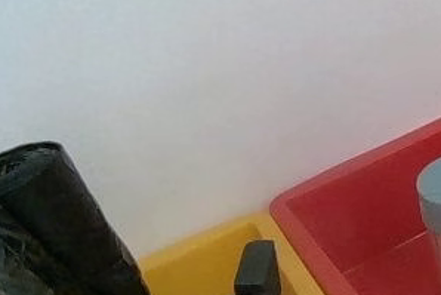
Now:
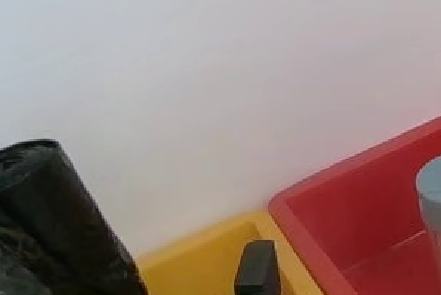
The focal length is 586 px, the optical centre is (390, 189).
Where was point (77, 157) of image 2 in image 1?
[79, 160]
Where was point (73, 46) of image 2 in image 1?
[75, 48]
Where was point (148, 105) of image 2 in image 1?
[150, 107]
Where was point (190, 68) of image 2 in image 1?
[191, 70]
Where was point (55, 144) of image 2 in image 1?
[58, 146]
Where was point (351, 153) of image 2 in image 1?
[352, 154]
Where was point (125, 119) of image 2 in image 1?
[127, 121]
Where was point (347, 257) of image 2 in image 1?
[348, 258]
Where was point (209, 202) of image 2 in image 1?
[210, 203]
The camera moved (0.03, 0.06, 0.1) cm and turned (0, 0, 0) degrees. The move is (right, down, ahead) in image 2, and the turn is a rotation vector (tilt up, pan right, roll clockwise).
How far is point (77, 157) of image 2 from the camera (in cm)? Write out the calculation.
Same point in image 1: (79, 160)
Lens distortion: small
Corrected for the turn = (79, 160) rotated by (0, 0, 0) degrees = (79, 160)
Shift in y = 160 − 157 = 3 px, too small to triangulate
Depth by eye ≈ 28.9 cm
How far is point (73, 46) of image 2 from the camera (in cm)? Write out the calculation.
Same point in image 1: (75, 48)
Lens distortion: small
Corrected for the turn = (75, 48) rotated by (0, 0, 0) degrees = (75, 48)
Shift in x = 75 − 73 = 2 px, too small to triangulate
Depth by eye ≈ 27.3 cm
